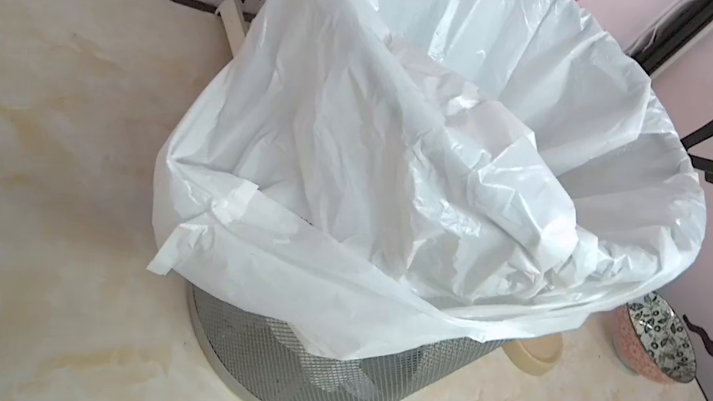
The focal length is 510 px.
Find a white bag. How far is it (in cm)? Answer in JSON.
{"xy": [426, 174], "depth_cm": 18.6}
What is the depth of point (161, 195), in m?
0.228
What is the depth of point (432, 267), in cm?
20.3
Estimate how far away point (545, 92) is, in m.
0.388
